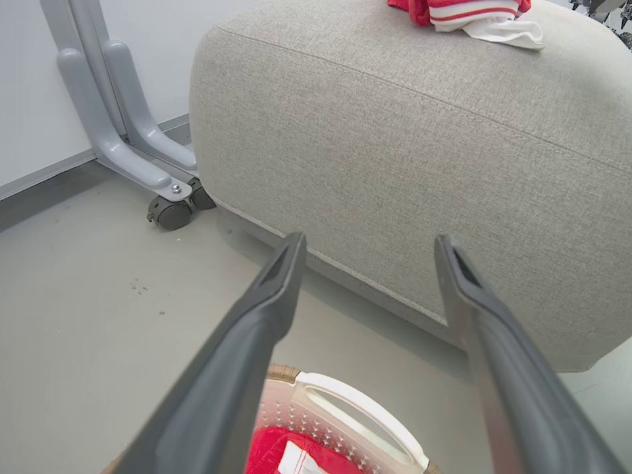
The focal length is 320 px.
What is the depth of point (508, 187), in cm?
25.2
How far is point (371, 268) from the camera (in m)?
0.357
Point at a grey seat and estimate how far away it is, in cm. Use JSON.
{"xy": [452, 151], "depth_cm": 26.0}
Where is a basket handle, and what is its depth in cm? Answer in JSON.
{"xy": [361, 408], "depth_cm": 23.0}
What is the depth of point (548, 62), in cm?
29.4
